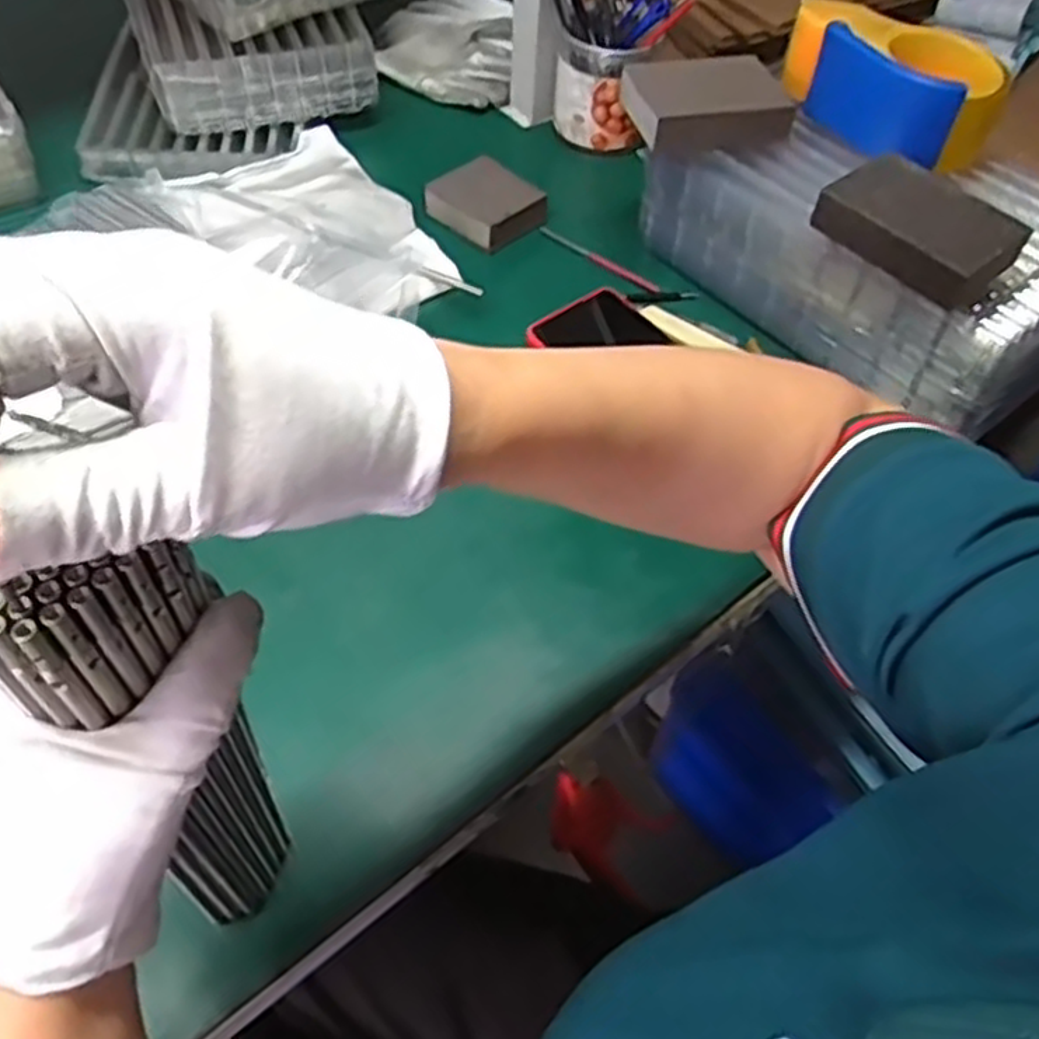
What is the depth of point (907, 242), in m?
0.527
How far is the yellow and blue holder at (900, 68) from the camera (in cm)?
62.4
